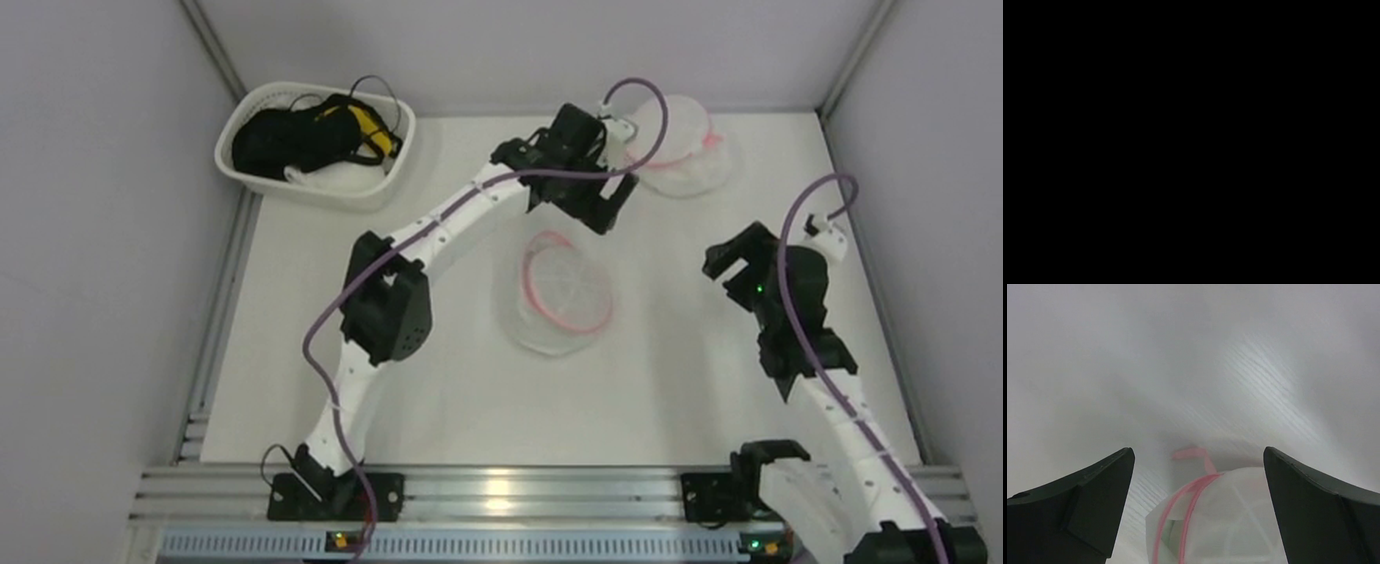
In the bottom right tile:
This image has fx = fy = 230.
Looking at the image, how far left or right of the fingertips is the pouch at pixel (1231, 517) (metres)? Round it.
Maybe 0.03 metres to the right.
